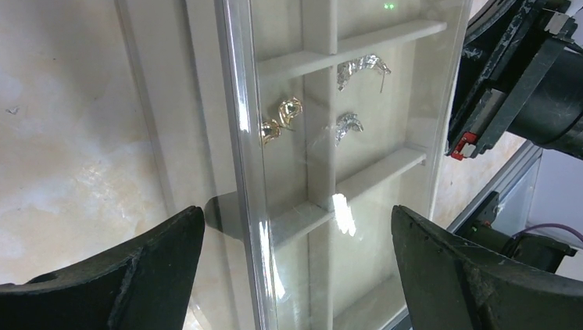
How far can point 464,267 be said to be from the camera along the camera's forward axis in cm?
8.3

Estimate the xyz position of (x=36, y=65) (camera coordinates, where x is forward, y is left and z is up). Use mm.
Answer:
(149, 112, 44)

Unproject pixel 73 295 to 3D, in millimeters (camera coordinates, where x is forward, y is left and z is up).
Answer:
(64, 41, -25)

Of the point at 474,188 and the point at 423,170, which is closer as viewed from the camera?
the point at 423,170

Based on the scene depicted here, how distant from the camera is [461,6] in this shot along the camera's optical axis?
0.181 meters

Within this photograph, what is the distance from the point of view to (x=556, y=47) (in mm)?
174

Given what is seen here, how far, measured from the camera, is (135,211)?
0.651 feet

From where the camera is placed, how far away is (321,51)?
0.493 ft

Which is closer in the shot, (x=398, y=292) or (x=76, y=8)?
(x=76, y=8)

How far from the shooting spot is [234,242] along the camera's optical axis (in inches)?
5.26

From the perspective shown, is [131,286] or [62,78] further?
[62,78]

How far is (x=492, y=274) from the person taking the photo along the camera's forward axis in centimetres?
7.5

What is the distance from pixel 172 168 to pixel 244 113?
0.275 feet

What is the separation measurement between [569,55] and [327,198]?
162mm

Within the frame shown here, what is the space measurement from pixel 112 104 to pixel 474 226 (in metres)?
0.563

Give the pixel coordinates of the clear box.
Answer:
(236, 101)

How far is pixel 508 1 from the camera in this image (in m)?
0.181

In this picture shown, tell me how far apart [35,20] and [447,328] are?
19.4 cm
